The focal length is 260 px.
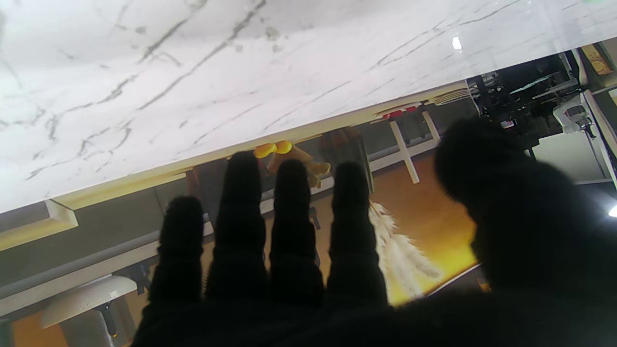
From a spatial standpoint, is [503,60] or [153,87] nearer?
[153,87]

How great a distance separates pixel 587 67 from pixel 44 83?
4.340 ft

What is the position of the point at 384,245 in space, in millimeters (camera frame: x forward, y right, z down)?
(685, 221, 187)

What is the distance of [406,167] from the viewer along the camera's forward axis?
74.8 centimetres

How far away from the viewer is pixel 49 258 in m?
0.472

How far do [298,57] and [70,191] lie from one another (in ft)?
1.003

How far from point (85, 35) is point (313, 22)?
0.112 metres

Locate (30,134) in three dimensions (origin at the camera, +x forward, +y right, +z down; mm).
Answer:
(164, -171, -25)

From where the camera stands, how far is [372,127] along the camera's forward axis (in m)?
0.738

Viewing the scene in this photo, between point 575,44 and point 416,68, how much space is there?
36.8 cm

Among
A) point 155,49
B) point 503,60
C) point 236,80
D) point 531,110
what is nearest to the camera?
point 155,49

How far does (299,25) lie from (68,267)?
599mm

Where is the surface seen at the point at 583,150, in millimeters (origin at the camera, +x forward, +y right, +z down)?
(2302, 2532, -213)

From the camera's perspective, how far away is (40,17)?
0.094 metres

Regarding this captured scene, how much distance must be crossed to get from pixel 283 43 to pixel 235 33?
0.034m

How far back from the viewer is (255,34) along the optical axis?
145mm

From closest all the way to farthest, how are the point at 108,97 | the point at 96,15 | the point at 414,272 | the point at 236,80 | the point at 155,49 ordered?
1. the point at 96,15
2. the point at 155,49
3. the point at 108,97
4. the point at 236,80
5. the point at 414,272

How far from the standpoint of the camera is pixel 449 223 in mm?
750

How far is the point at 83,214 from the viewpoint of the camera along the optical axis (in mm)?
500

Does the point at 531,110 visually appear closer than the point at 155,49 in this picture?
No

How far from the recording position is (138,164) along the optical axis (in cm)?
29.2

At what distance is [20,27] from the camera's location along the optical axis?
95 mm

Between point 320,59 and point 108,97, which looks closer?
point 108,97
